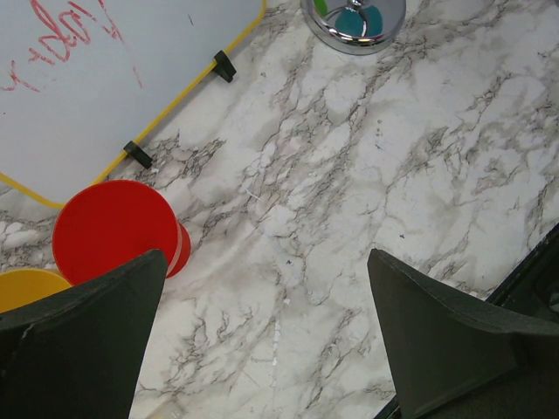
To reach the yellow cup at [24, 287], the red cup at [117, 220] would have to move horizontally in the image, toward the left.
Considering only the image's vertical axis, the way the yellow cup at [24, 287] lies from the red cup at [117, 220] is down.
